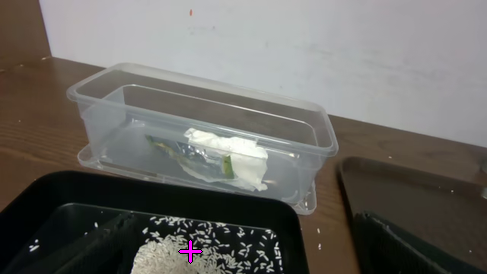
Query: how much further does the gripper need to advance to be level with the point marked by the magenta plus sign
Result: 10 cm
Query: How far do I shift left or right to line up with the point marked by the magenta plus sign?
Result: left 6 cm
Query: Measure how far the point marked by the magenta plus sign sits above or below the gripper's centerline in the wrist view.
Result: down 14 cm
